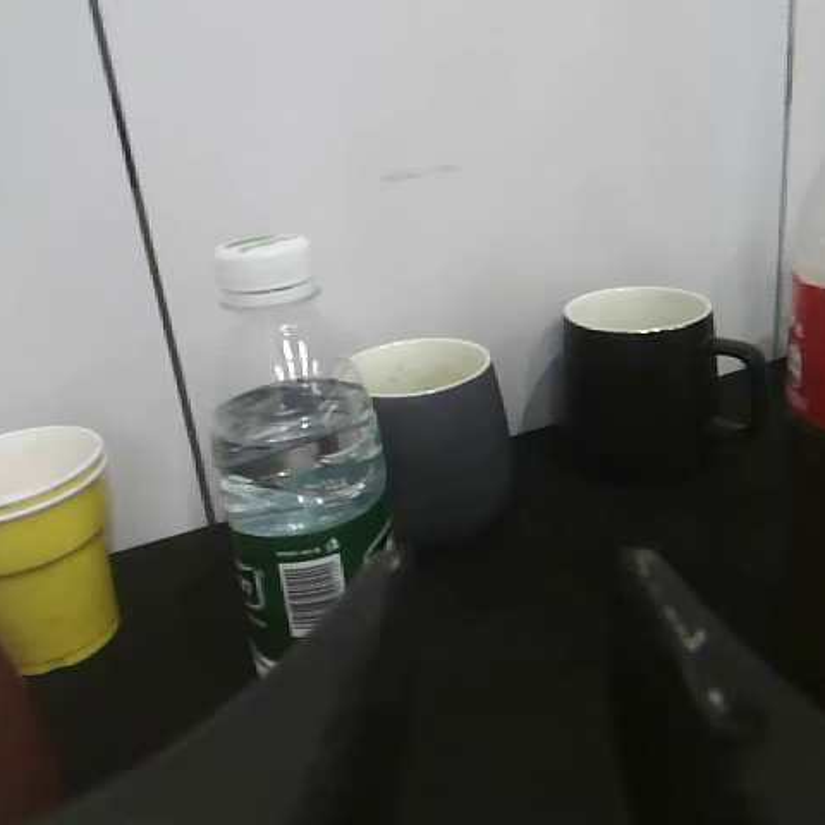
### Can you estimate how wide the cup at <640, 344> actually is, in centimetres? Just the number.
10.6

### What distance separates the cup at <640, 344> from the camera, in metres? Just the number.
0.408

